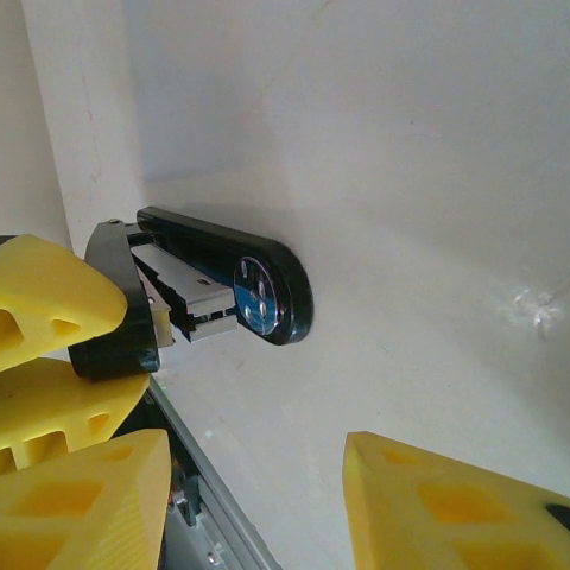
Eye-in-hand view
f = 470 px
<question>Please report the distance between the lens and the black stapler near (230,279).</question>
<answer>Approximately 0.173 metres.</answer>
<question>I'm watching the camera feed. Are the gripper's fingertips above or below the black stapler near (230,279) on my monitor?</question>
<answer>Below.</answer>
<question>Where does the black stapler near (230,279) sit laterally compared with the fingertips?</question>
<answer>Left: 0.010 metres.</answer>
